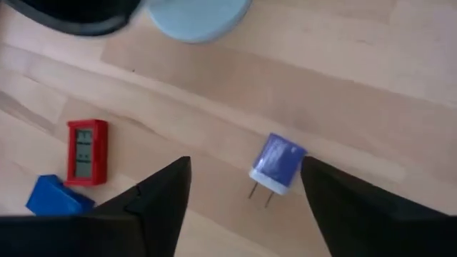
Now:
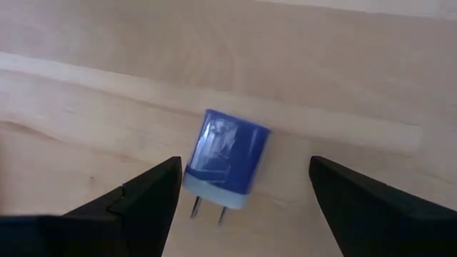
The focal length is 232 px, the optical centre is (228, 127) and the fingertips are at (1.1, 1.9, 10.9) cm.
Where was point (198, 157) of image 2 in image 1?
[262, 159]
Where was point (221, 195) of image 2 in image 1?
[272, 184]
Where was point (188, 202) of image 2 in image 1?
[248, 186]
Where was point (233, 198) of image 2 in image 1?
[280, 187]
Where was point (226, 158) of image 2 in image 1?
[278, 162]
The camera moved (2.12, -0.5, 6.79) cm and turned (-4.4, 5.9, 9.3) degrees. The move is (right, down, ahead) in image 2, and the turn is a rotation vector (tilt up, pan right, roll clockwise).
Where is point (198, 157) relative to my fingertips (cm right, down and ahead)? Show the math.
In image 1: (262, 159)
Lens distortion: small
With the camera's turn undone = (262, 159) rotated by (4.4, -5.9, -9.3) degrees = (241, 137)
Parallax in x = 241 - 198 = 43 px
Pixels from centre = 241 - 228 = 13 px
Depth = (focal length * move right - pixels from centre * move ahead) / parallax = (232 * 2.12 - 13 * 6.79) / 43 = (491.84 - 88.27) / 43 = 403.57 / 43 = 9.4 cm
Right of the camera = (x - centre x) * depth / focal length = (198 - 228) * 9.4 / 232 = -1.2 cm
Down from the camera = (y - centre y) * depth / focal length = (157 - 127) * 9.4 / 232 = 1.2 cm
Offset = (right, down, depth) - fingertips = (-1.2, 1.2, 9.4) - (1.1, 1.9, 10.9) = (-2.3, -0.7, -1.5) cm
Is that point where the fingertips would close? maybe
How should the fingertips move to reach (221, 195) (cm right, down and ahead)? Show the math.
In image 1: (272, 184)
Lens distortion: small
With the camera's turn undone = (272, 184) rotated by (4.4, -5.9, -9.3) degrees = (254, 159)
Parallax in y = 159 - 195 = -36 px
Pixels from centre = 159 - 127 = 32 px
Depth = (focal length * move down - pixels from centre * move ahead) / parallax = (232 * (-0.5) - 32 * 6.79) / (-36) = (-116 - 217.28) / (-36) = -333.28 / (-36) = 9.3 cm
Right of the camera = (x - centre x) * depth / focal length = (221 - 228) * 9.3 / 232 = -0.3 cm
Down from the camera = (y - centre y) * depth / focal length = (195 - 127) * 9.3 / 232 = 2.7 cm
Offset = (right, down, depth) - fingertips = (-0.3, 2.7, 9.3) - (1.1, 1.9, 10.9) = (-1.4, 0.8, -1.6) cm
Is that point where the fingertips would close? yes
